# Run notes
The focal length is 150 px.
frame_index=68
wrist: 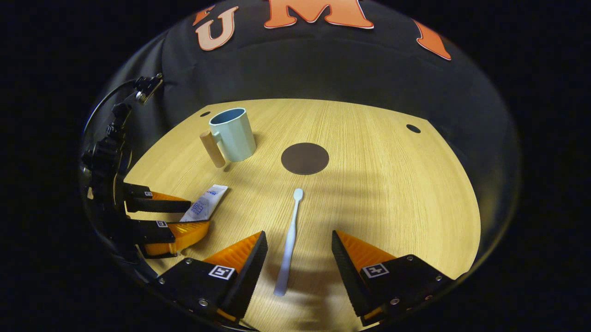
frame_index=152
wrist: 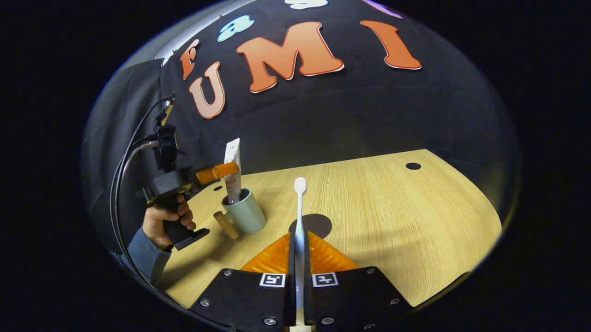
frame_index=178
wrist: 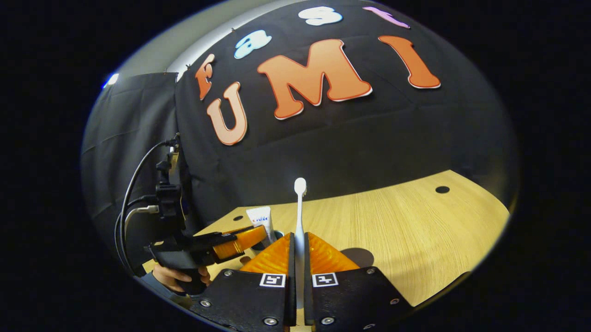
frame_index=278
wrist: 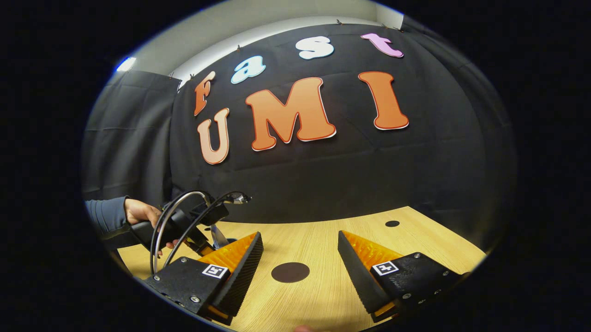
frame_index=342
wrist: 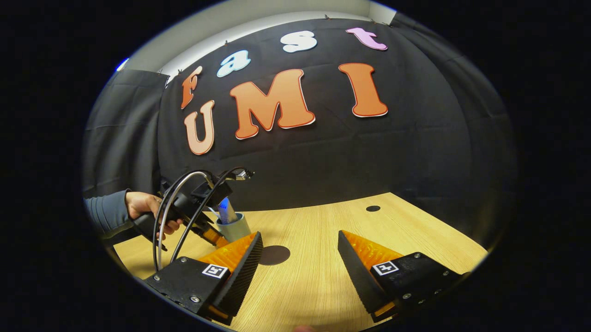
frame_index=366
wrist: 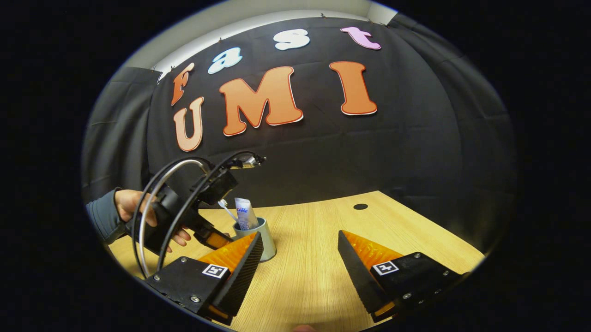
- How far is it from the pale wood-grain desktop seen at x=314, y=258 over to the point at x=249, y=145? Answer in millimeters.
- ~541 mm
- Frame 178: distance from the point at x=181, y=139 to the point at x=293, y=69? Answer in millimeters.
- ~928 mm
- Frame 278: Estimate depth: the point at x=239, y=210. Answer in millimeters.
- ~727 mm
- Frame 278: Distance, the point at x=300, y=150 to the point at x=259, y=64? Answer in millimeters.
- ~619 mm
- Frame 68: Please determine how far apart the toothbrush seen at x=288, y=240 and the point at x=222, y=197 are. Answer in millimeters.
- ~135 mm
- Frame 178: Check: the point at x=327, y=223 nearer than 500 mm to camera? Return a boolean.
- true
